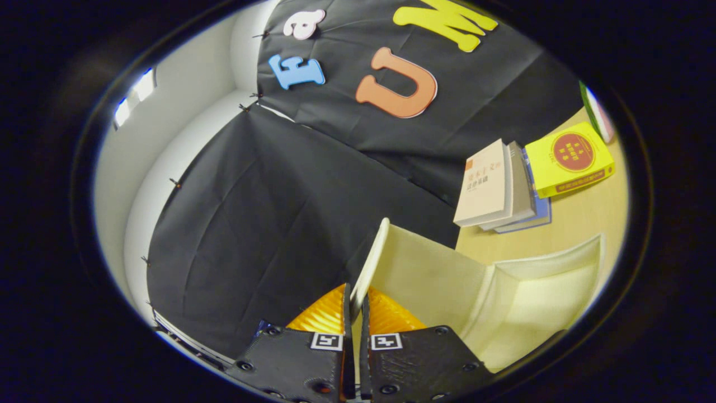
Who's closer to the camera, pixel (455, 218) or pixel (273, 217)? Format: JSON
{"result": "pixel (455, 218)"}

How far is pixel (218, 219) from where the picture was taken (cm)? Format: JSON
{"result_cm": 77.1}

I'd like the distance from the camera to pixel (375, 211). (in cm) Format: JSON
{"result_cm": 90.0}

Find the distance between pixel (317, 99) and the camera. (in cm) Format: JSON
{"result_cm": 79.3}

Need depth of pixel (236, 301) from the camera. (in cm) Format: JSON
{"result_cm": 65.2}

Depth estimate for pixel (321, 79), please. (in cm) Format: JSON
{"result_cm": 65.9}

